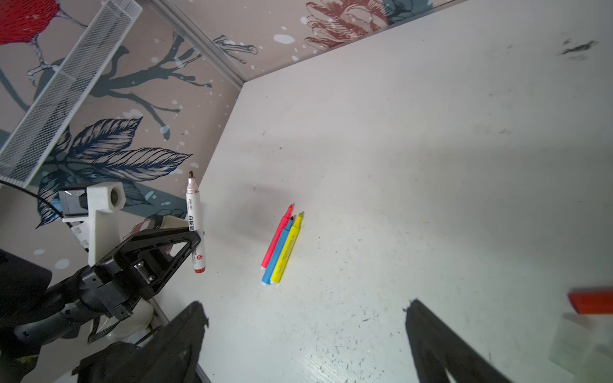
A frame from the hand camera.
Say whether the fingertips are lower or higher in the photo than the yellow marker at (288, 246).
Lower.
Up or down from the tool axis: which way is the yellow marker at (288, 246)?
Down.
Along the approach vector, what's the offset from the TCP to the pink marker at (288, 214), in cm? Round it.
28 centimetres.
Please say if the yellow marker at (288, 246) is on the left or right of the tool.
Left.
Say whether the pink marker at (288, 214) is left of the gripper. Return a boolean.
True
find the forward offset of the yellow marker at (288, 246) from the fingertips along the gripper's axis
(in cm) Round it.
23 centimetres.
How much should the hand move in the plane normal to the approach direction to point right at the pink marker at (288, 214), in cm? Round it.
Left: 3 centimetres; down: 14 centimetres.
